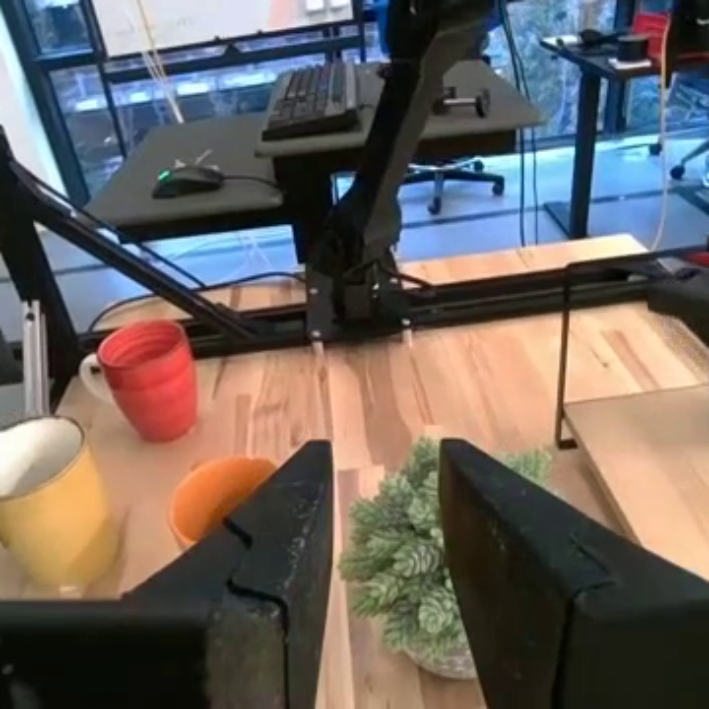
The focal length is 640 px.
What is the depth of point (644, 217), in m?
2.898
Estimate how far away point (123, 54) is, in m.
3.071
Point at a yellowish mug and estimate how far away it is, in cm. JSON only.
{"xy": [44, 495], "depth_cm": 45.0}
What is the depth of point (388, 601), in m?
0.365
